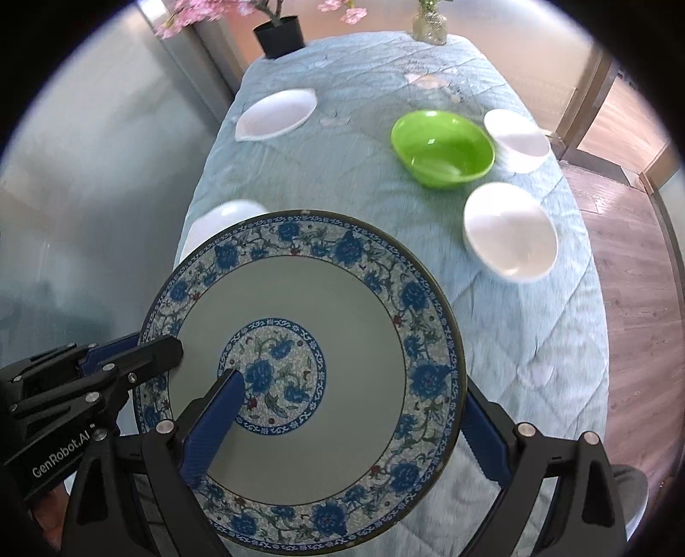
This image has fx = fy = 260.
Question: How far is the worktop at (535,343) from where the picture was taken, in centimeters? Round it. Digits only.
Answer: 22

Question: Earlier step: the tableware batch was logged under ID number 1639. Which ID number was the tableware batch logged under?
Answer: The tableware batch was logged under ID number 1639.

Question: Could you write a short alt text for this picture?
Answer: A gripper holds a blue-and-white floral plate over a cloth-covered table set with bowls and dishes.

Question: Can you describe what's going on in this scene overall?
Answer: Black gripper jaws with blue pads are around a large decorated plate above a surface covered with a pale blue quilted cloth. Several white dishes and a green bowl sit on the cloth, with pink blossoms in a dark pot and a small vase at the far end. A wood-look floor shows on the right.

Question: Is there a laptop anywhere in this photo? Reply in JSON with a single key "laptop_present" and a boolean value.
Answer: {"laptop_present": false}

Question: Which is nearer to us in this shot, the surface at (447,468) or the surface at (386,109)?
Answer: surface at (447,468)

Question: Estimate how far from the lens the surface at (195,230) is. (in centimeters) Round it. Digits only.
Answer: 33

